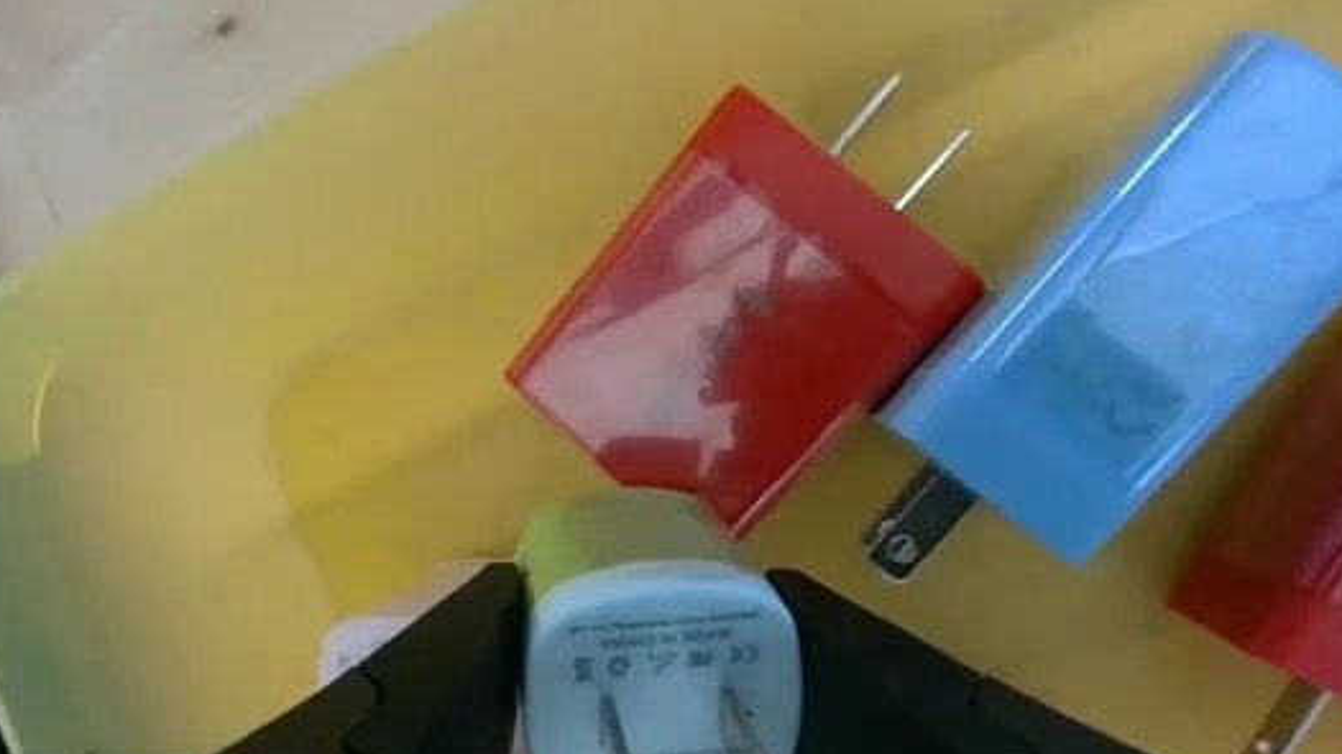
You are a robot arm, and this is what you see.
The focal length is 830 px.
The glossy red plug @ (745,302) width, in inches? 2.1 inches wide.
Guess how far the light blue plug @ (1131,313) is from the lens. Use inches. 3.6 inches from the camera.
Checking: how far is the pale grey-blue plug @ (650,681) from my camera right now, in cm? About 8.7 centimetres from the camera.
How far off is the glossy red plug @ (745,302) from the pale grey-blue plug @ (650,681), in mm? Approximately 57 millimetres.
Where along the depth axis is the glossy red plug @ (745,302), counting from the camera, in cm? About 11.8 centimetres from the camera.
